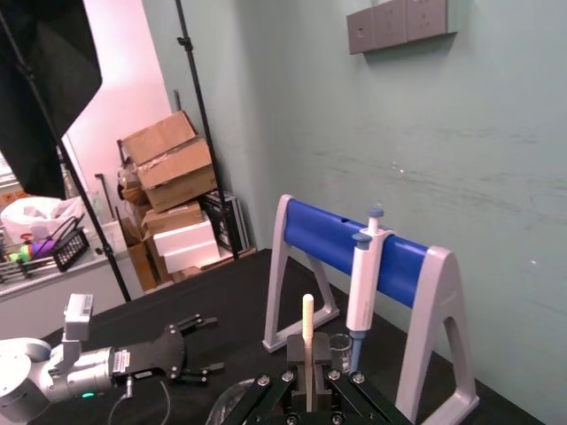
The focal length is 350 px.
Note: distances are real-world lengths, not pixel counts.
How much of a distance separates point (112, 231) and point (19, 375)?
117.5cm

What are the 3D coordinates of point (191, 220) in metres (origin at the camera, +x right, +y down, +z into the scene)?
(-0.515, 0.016, 1.889)

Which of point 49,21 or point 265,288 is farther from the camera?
point 49,21

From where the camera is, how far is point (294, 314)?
72.5 centimetres

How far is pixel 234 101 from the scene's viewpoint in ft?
5.21

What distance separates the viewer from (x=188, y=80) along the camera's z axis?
81.37 inches

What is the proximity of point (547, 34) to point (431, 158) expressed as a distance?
300 millimetres

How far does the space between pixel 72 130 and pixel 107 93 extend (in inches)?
13.67

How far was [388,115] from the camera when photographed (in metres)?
0.85

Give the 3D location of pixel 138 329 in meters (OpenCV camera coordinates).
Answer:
(-0.318, 0.240, 0.743)

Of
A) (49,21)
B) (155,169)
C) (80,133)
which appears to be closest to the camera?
(49,21)

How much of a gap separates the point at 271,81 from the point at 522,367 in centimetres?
112.0

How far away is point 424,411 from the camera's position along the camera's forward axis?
1.590 feet

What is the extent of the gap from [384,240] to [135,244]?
84.47 inches

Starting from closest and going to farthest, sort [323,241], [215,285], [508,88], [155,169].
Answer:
1. [323,241]
2. [508,88]
3. [215,285]
4. [155,169]

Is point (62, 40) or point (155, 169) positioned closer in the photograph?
point (62, 40)

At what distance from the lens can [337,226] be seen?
1.521 feet

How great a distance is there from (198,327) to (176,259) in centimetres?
138.1

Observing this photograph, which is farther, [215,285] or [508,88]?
[215,285]

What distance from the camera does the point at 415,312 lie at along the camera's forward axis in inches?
14.34

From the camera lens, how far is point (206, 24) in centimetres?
157.3

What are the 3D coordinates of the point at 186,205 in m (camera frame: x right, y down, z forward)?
(-0.559, -0.068, 1.942)

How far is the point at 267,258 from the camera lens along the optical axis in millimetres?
954
